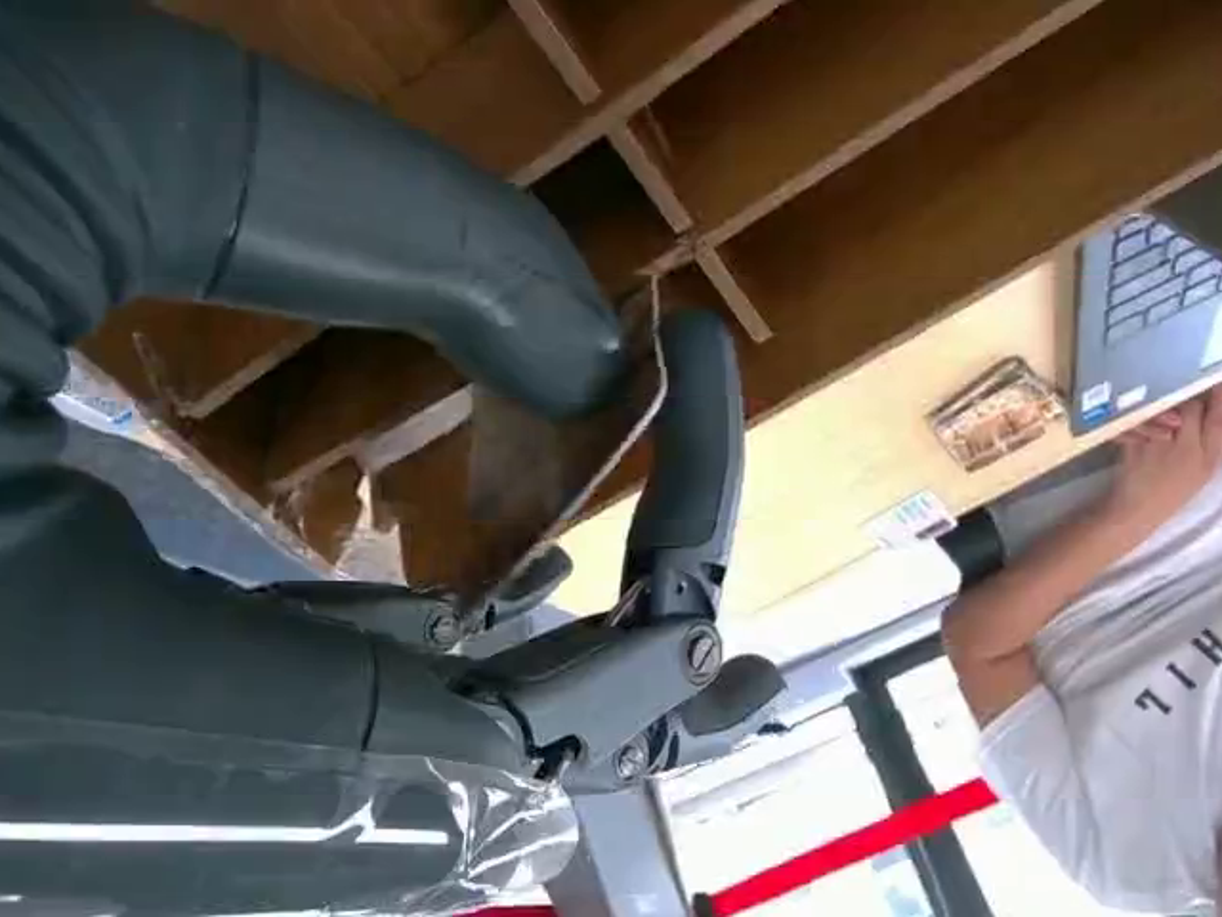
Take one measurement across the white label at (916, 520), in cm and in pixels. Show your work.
Real span ~ 5.4 cm
Opposite edges: (878, 543), (944, 504)
Apparent span = sqrt((944 - 878)**2 + (543 - 504)**2) = 77 px
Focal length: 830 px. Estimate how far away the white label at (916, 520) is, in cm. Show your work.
Distance = focal length * real span / apparent span = 830 * 5.4 / 77 = 58.2 cm
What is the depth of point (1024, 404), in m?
0.473
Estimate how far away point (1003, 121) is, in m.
0.169
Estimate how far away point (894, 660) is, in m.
3.451
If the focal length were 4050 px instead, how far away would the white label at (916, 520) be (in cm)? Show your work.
Distance = focal length * real span / apparent span = 4050 * 5.4 / 77 = 284.0 cm
